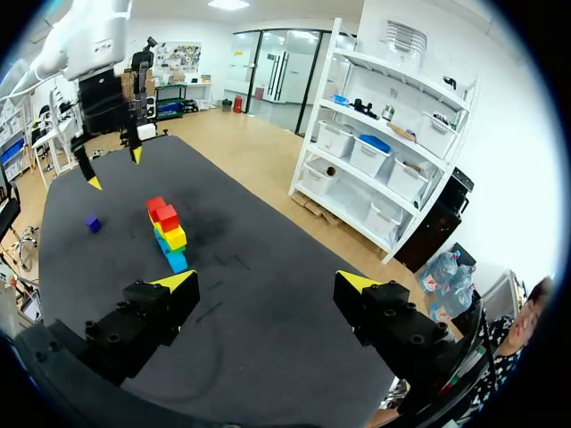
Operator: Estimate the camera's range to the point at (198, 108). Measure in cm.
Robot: 372.2cm
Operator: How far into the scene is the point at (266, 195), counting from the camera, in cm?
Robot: 176.5cm
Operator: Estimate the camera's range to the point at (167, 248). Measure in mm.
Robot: 314mm
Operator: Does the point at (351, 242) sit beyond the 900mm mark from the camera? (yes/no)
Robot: Yes
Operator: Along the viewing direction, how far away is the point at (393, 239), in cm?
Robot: 136.9cm
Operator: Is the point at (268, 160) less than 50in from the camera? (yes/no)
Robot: No
